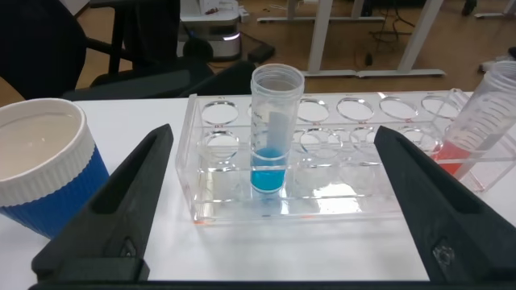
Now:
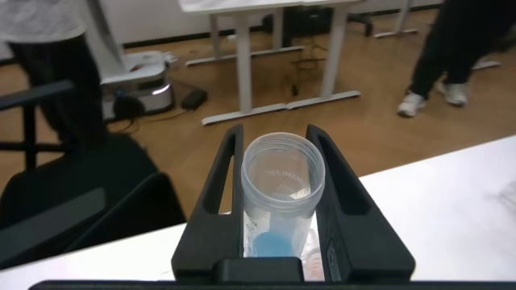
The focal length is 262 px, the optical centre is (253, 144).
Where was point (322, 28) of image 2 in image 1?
[412, 1]
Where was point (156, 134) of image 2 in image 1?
hidden
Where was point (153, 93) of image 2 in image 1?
[224, 38]
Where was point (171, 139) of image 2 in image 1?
hidden
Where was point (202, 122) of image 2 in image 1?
hidden
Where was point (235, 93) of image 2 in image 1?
[306, 53]
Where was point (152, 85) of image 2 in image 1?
[224, 32]
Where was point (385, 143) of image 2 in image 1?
hidden
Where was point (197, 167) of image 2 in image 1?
hidden
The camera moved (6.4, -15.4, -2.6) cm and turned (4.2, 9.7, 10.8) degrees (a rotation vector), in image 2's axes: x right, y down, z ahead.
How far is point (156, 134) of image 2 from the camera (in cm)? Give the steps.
In image 1: hidden, so can't triangulate
Estimated depth ≈ 163.1 cm
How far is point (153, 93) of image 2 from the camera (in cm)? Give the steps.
In image 1: (224, 38)
Lens distortion: small
With the camera's turn undone = (224, 38) rotated by (-4.2, -9.7, -10.8) degrees = (161, 68)
Disparity in y = 68 − 93 = -25 px
Pixels from centre = 68 − 144 = -76 px
Depth = (focal length × move down − pixels from centre × move ahead) ÷ disparity = (262 × (-15.4) − (-76) × (-2.6)) ÷ (-25) = (-4034.8 − 197.6) ÷ (-25) = -4232.4 ÷ (-25) = 169.3 cm
